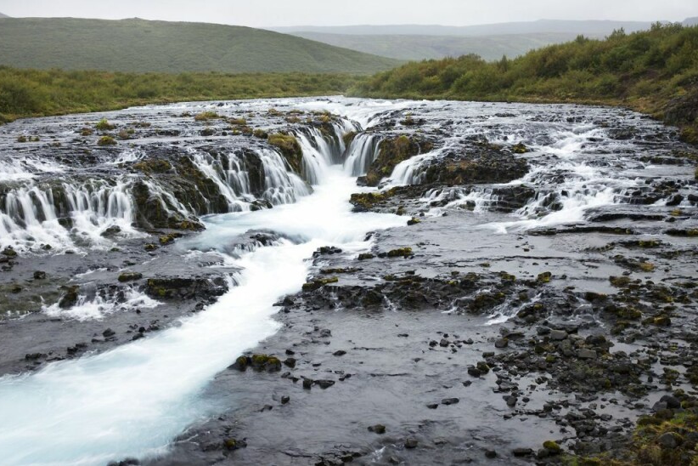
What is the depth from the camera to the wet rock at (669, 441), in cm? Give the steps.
Edges: (657, 440), (682, 440)
Actual size parallel to the image plane: about 38.7 cm
Size in pixels = 682 - 657 = 25 px
Focal length: about 580 px
Depth = focal length * actual size / size in pixels = 580 * 38.7 / 25 = 897.8 cm
